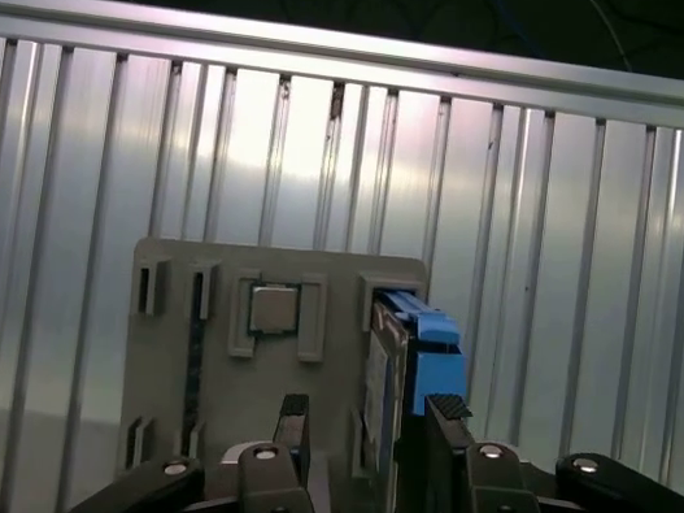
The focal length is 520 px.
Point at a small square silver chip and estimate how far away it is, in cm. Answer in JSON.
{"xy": [274, 308], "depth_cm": 35.5}
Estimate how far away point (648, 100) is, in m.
0.392
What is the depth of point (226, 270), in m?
0.363
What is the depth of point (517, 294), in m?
0.381
